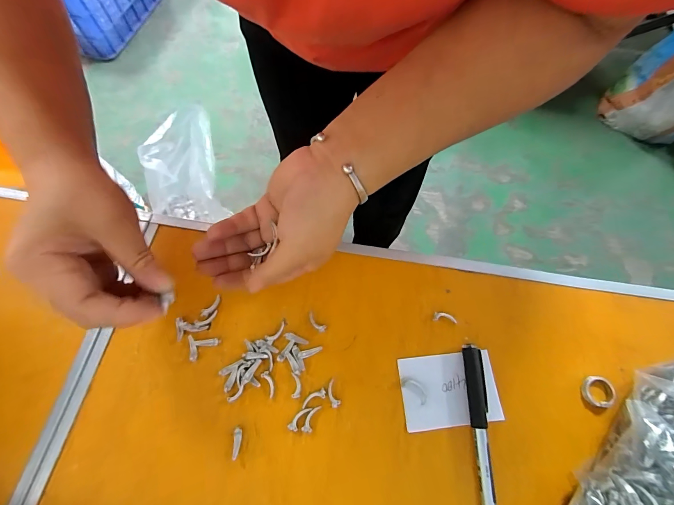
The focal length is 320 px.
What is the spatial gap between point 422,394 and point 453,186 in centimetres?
100.1

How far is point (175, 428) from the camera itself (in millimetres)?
246

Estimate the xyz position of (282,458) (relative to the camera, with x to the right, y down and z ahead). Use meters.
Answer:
(-0.040, 0.152, 0.239)

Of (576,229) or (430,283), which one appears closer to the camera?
(430,283)

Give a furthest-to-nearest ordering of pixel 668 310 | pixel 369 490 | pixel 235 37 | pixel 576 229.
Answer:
1. pixel 235 37
2. pixel 576 229
3. pixel 668 310
4. pixel 369 490

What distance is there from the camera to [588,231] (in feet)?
3.506

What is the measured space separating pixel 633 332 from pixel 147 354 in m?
0.391

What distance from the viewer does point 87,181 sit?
0.203 meters

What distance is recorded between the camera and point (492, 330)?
26.6 cm

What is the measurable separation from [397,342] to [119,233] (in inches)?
8.41

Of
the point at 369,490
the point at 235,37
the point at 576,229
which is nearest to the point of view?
the point at 369,490

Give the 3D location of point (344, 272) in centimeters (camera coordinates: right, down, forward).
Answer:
(0.6, 1.8, 27.9)

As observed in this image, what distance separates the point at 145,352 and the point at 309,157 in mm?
208

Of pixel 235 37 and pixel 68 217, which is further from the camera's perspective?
pixel 235 37

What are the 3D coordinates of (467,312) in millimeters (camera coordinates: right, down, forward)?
(110, 50, 271)

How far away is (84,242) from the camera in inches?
7.56

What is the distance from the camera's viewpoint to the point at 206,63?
49.78 inches

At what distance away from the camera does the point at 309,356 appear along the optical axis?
261 millimetres

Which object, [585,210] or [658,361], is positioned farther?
[585,210]

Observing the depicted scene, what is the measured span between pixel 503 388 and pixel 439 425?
59 mm

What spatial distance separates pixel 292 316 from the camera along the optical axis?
0.276 metres

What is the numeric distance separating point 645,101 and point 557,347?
1.496 m

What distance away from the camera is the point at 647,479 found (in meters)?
0.191
